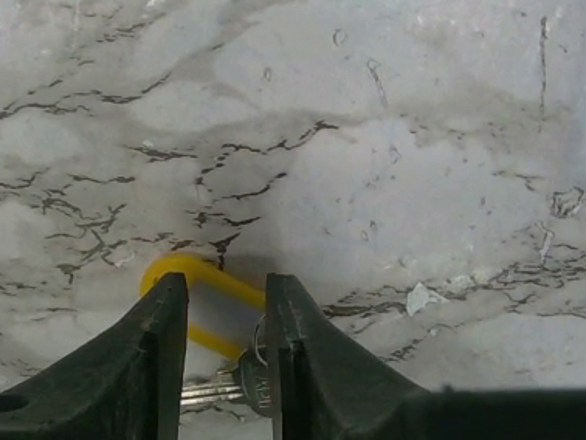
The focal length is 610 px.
depth from camera for the point at (537, 155)
Give it in cm. Just the number. 15
depth of the point at (31, 175)
Give it in cm. Just the number. 15
What depth does the camera see the point at (289, 182) at (cm)? Just the number. 15
distance from camera to the point at (472, 250) (cm)? Just the number. 16
